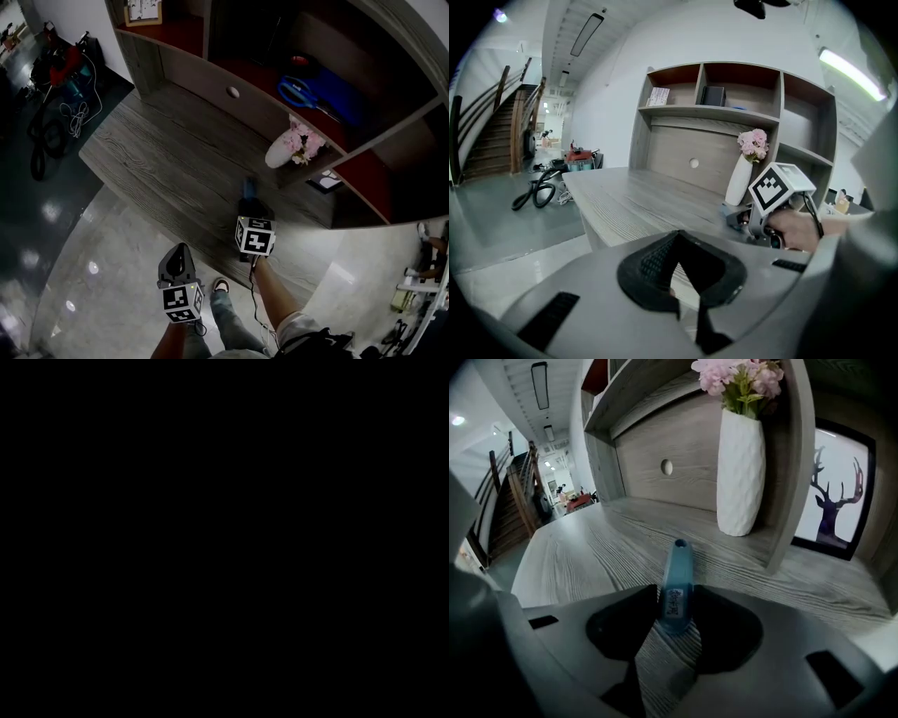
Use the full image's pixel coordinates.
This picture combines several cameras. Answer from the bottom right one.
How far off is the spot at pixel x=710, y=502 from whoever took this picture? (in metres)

0.276 m.

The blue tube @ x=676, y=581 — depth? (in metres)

Approximately 0.111 m.

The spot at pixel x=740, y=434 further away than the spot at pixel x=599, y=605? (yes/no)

Yes.

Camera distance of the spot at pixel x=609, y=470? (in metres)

Its depth is about 0.444 m.

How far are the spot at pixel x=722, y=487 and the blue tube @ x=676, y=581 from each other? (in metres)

Roughly 0.149 m in a straight line.

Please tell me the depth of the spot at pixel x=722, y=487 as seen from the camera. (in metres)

Depth: 0.161 m.

